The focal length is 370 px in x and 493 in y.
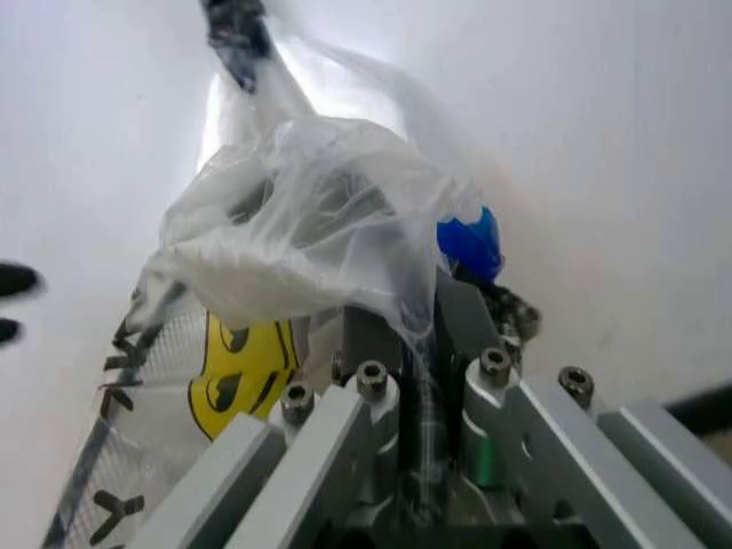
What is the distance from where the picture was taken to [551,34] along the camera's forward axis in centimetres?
38.3

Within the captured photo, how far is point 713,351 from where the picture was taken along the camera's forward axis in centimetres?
48.0

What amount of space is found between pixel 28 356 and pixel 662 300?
82.2cm

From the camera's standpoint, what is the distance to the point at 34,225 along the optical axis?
0.436 m

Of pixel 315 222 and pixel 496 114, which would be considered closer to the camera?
pixel 315 222

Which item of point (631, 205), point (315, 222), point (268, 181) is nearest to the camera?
point (315, 222)

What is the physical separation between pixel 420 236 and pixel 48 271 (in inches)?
20.82

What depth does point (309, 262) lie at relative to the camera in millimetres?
107

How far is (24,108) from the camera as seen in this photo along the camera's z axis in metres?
0.402

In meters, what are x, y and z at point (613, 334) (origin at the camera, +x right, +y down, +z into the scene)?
(0.321, 0.054, 0.472)

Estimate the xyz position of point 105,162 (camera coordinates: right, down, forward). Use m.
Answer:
(-0.294, -0.099, 0.417)

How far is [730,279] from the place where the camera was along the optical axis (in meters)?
0.454

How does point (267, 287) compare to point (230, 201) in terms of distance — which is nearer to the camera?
point (267, 287)

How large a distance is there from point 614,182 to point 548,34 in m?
0.150

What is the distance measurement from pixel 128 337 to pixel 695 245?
0.584 metres

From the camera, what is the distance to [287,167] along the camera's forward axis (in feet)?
0.444

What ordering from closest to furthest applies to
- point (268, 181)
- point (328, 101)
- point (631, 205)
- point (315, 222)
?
point (315, 222)
point (268, 181)
point (328, 101)
point (631, 205)

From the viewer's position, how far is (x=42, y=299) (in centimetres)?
46.0

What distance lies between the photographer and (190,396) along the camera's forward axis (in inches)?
7.02

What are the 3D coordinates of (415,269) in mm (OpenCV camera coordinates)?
(15, -2, 106)

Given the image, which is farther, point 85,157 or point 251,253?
point 85,157

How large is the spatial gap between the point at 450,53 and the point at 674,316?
381mm

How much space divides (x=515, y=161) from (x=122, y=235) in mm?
463
